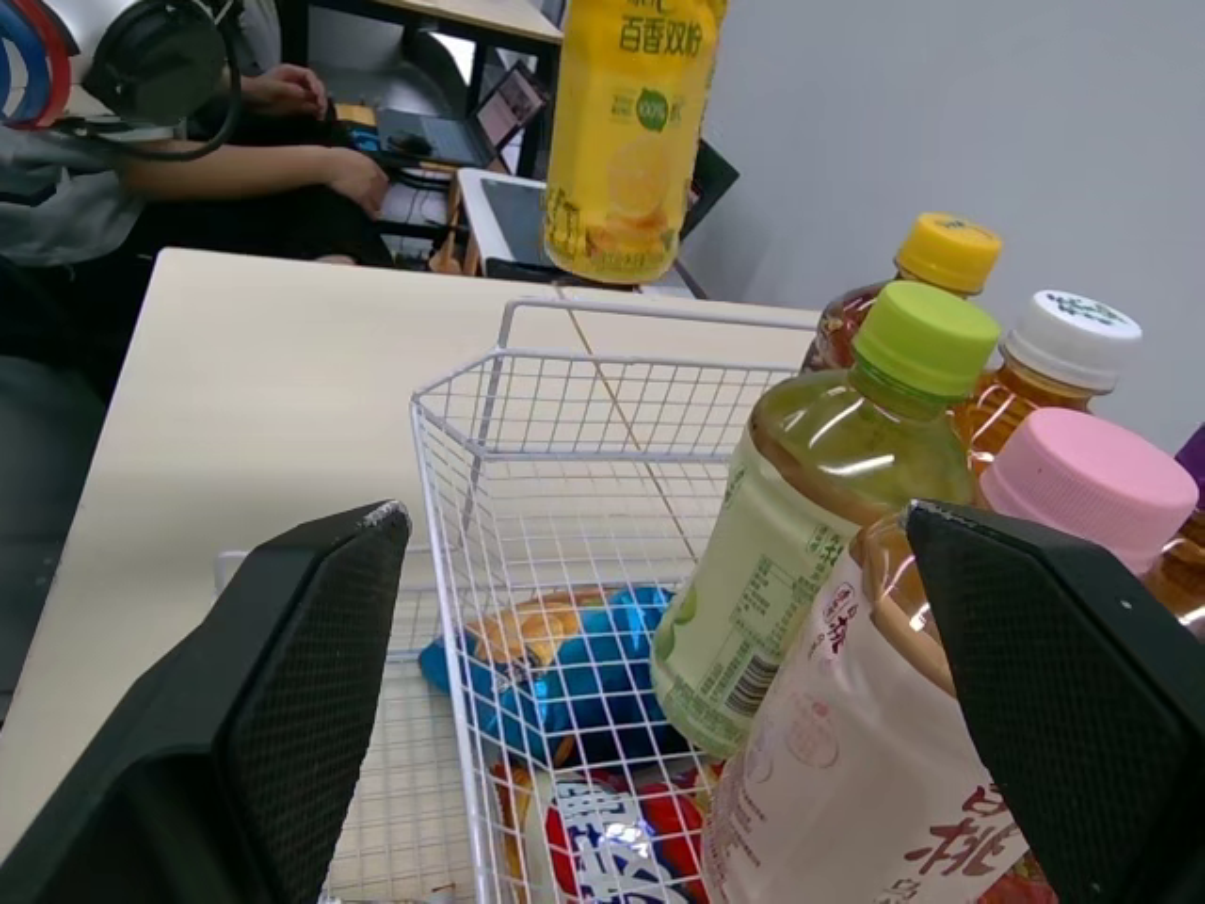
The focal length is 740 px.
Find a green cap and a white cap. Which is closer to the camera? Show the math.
Green cap: at (927, 338), depth ≈ 16.9 cm
White cap: at (1068, 338), depth ≈ 19.3 cm
Compare the depths: 16.9 < 19.3
Answer: green cap
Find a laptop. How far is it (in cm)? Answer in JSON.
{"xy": [462, 142], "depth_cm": 158.5}
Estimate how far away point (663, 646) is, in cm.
24.8
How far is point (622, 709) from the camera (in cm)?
31.5
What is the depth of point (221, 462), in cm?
46.8
